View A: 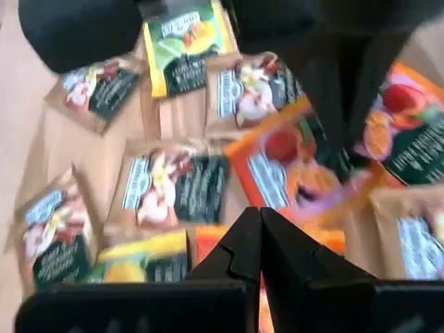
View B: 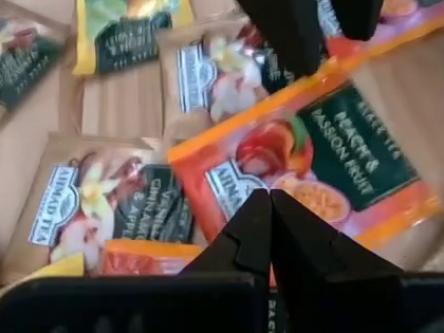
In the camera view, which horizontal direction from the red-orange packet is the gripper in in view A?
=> left
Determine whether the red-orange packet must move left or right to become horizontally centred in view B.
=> left
